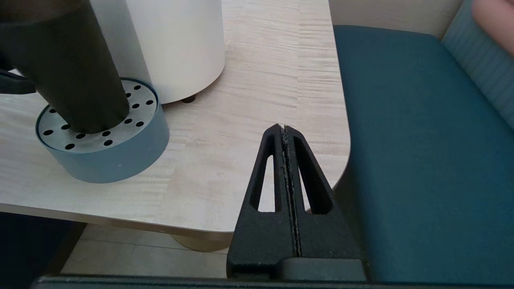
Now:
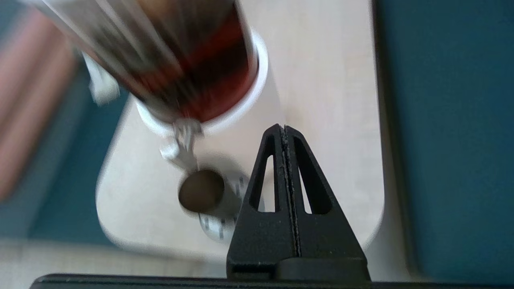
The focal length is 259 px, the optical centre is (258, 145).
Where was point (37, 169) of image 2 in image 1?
out of view
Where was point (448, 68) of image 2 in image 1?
[391, 87]
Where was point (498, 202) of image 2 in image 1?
[455, 213]
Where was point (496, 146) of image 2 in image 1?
[443, 157]
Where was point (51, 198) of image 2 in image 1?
out of view
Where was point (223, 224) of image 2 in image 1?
[66, 122]
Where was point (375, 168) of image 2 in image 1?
[331, 104]
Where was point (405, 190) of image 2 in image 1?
[354, 198]
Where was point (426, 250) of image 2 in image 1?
[383, 269]
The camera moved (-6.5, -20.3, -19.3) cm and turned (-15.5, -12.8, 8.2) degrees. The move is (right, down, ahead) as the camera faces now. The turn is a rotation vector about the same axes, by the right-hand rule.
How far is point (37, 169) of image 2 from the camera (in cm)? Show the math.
Same point in image 1: out of view, so can't triangulate
Estimated depth ≈ 106.0 cm
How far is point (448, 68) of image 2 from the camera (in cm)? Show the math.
Same point in image 1: (391, 87)
Lens distortion: small
Without the rotation = (391, 87) rotated by (15.5, 12.8, -8.2) degrees = (481, -42)
Parallax in y = -42 − 68 = -110 px
Pixels from centre = -42 − 145 = -187 px
Depth = (focal length × move down − pixels from centre × move ahead) ÷ parallax = (259 × (-20.3) − (-187) × (-19.3)) ÷ (-110) = (-5257.7 − 3609.1) ÷ (-110) = -8866.8 ÷ (-110) = 80.6 cm
